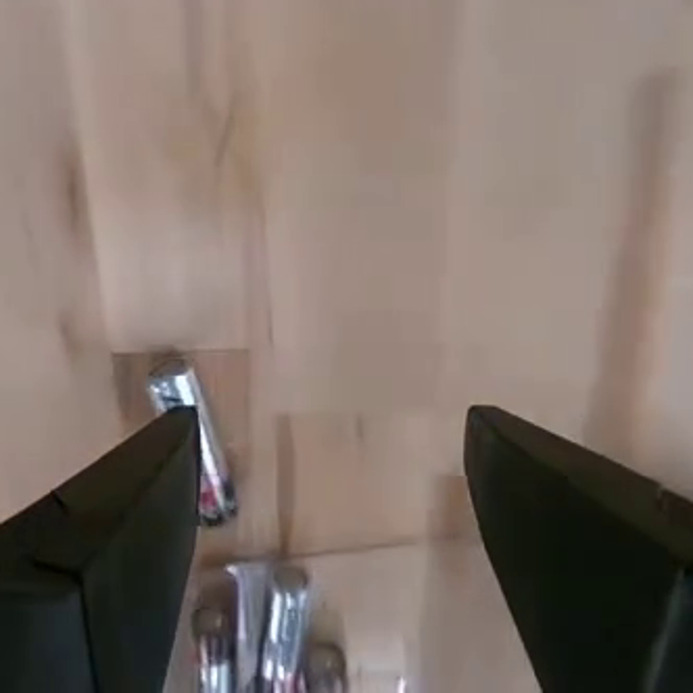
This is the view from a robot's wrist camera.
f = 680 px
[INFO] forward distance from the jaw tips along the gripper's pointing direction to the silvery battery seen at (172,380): 0.069 m
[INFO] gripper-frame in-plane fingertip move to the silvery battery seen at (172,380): 0.040 m left, 0.024 m down
